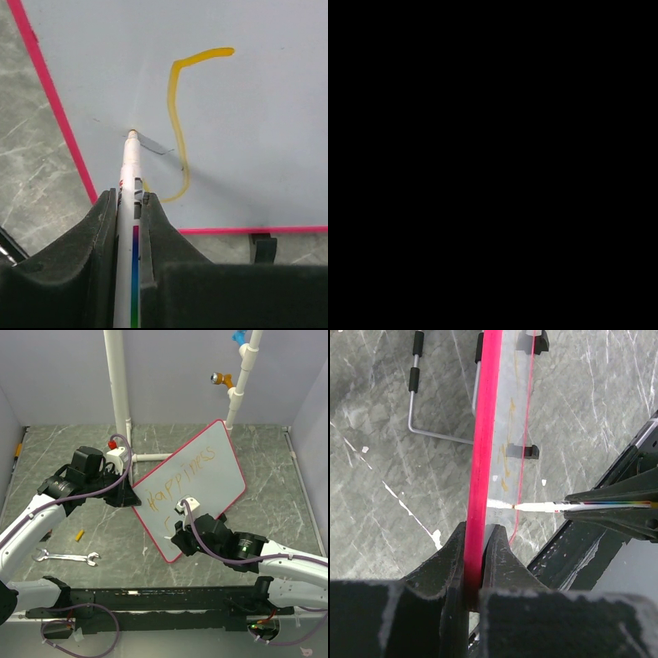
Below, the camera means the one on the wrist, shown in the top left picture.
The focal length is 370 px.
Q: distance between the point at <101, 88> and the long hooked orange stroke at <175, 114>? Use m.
roughly 0.039 metres
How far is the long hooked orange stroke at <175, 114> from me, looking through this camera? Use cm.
roughly 18.2 centimetres
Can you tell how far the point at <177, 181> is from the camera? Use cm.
roughly 22.2 centimetres
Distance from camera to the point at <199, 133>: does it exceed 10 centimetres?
yes
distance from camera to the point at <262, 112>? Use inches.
roughly 7.2 inches
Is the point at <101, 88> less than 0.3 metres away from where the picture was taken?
yes
